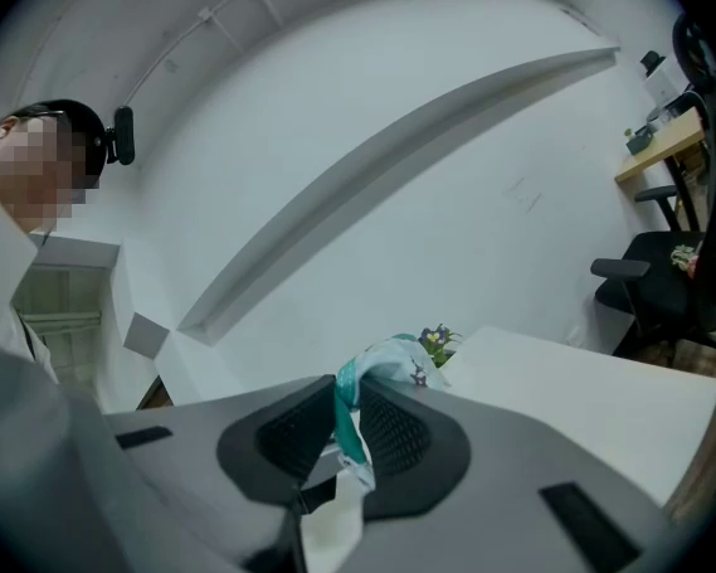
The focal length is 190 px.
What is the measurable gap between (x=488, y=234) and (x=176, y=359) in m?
1.516

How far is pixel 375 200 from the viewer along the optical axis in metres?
0.697

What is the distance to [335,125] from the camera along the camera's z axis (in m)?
0.561

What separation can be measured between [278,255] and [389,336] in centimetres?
56.8

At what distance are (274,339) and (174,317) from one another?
22.85 inches

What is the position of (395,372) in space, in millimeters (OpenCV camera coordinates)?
(21, 48, 101)

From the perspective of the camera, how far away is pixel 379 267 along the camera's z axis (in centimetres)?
69.8

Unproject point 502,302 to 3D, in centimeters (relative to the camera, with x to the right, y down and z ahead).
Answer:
(53.8, 6.3, 61.7)

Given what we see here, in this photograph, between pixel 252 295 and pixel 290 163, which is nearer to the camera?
pixel 290 163

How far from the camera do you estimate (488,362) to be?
15.82 inches

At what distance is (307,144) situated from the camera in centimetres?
58.0

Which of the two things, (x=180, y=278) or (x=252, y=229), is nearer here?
(x=252, y=229)

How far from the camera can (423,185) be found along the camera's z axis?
0.663 metres

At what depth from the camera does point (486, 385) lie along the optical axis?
0.343 m

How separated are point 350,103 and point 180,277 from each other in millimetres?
1080

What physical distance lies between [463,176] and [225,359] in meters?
1.404

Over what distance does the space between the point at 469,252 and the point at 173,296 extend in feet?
4.492

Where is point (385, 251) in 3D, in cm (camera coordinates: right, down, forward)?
(10.3, -13.0, 69.3)

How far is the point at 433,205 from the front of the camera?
658mm

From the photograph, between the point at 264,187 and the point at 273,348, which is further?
the point at 273,348

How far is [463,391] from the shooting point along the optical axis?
1.245 ft
